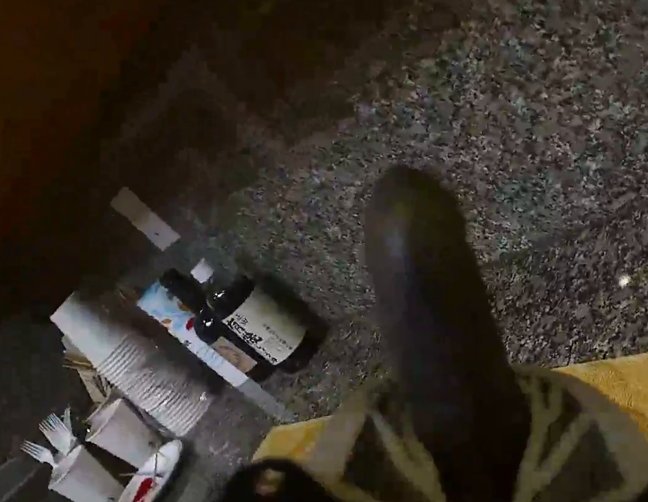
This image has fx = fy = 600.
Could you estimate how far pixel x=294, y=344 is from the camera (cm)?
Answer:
Roughly 90 cm from the viewpoint.
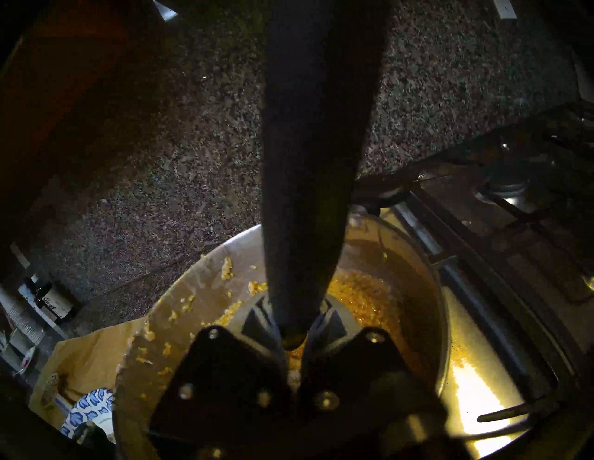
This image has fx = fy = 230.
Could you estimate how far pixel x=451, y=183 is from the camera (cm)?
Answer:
Roughly 32 cm from the viewpoint.
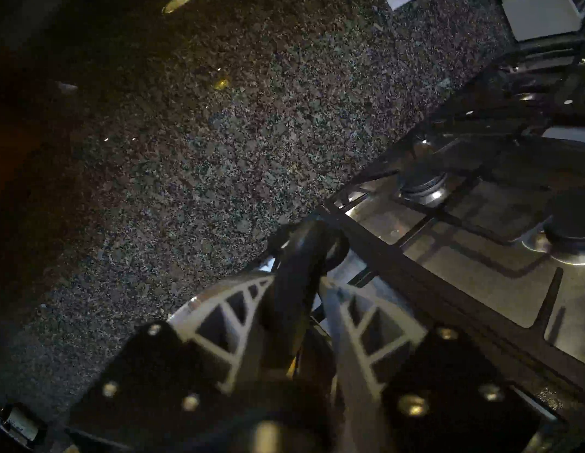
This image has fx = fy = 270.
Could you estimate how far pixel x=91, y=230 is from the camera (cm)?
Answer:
Roughly 49 cm from the viewpoint.
